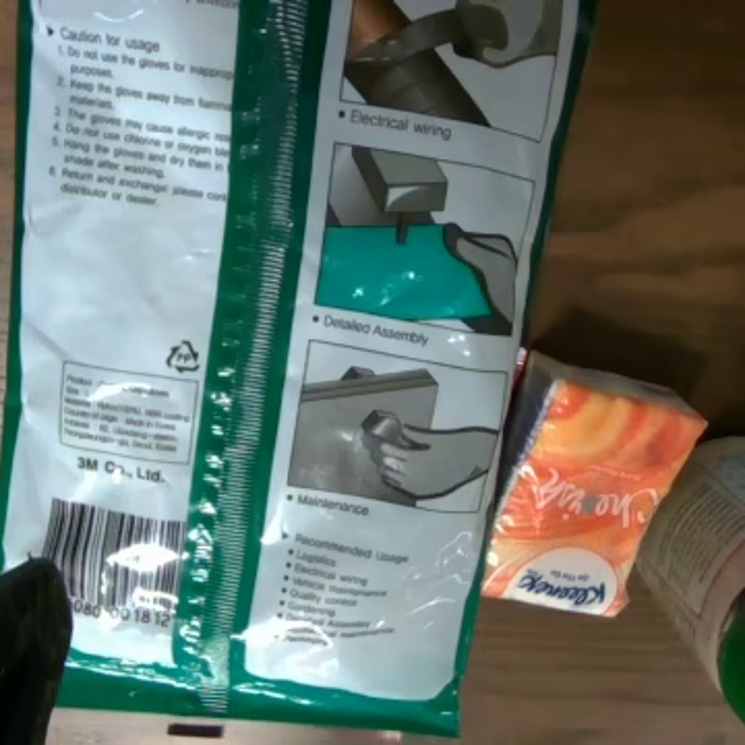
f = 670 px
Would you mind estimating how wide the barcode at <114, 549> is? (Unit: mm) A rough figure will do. 36 mm
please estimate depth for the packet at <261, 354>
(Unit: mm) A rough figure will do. 170 mm
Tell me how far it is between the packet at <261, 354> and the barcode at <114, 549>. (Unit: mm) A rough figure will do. 67 mm
